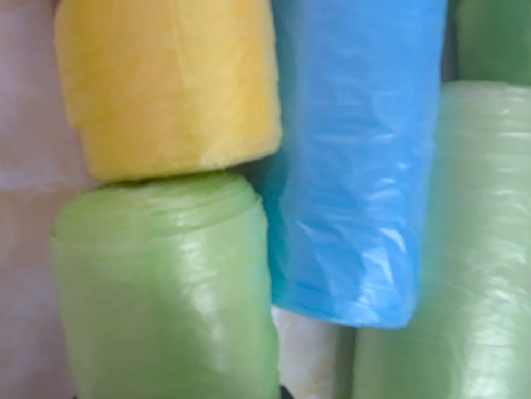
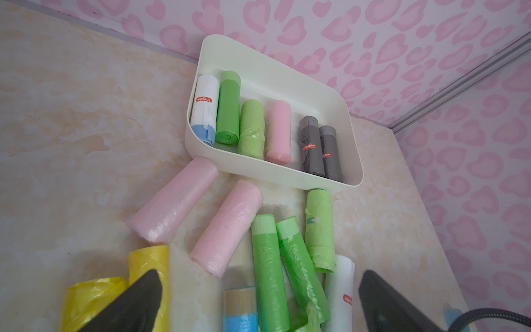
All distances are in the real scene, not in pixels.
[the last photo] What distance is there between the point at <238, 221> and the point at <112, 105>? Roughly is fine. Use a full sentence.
The actual distance between the point at <238, 221> and the point at <112, 105> is close to 27 cm.
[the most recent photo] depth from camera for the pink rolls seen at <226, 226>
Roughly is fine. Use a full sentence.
The pink rolls seen at <226, 226> appear at a camera distance of 28 cm.
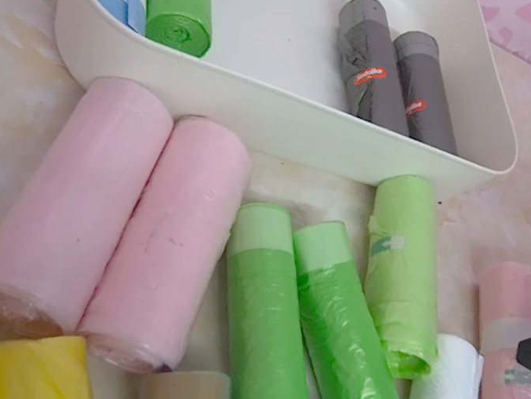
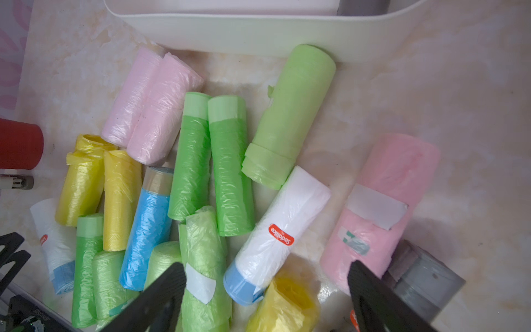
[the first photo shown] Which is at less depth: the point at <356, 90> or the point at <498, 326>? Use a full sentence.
Of the point at <356, 90> and the point at <498, 326>, the one in front from the camera's view is the point at <356, 90>.
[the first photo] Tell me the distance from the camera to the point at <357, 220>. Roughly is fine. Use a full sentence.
The camera depth at the point at <357, 220> is 8 cm.
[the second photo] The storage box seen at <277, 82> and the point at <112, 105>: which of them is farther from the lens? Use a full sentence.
Of the storage box seen at <277, 82> and the point at <112, 105>, the one with the larger depth is the storage box seen at <277, 82>.
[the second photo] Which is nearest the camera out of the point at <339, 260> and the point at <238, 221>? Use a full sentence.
Looking at the point at <339, 260> and the point at <238, 221>, the camera sits closer to the point at <238, 221>.
